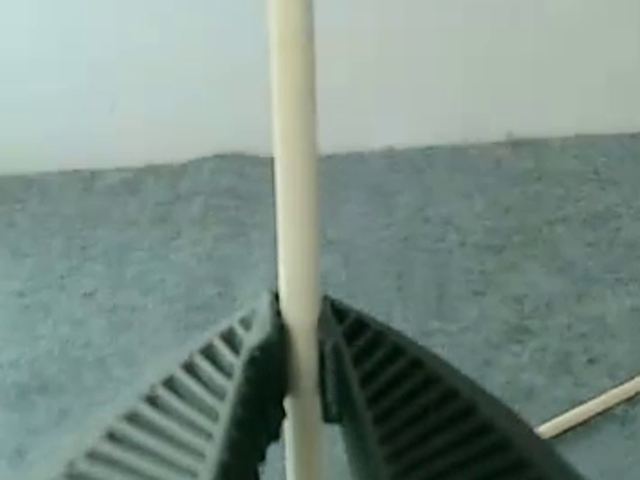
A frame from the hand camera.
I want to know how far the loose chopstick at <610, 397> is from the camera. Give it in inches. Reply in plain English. 13.5 inches, roughly.
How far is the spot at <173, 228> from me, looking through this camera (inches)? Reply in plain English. I'd say 19.0 inches.
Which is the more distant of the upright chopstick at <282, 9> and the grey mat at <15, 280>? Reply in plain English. Probably the grey mat.
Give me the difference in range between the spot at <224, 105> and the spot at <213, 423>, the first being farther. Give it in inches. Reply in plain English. The spot at <224, 105> is 16.1 inches farther back.
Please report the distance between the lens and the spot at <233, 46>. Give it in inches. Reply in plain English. I'd estimate 19.1 inches.
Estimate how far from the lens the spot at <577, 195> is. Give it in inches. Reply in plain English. Around 18.6 inches.
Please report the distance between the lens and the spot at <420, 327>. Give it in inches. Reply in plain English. It's roughly 15.5 inches from the lens.
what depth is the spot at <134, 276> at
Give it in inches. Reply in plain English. The depth is 17.6 inches.
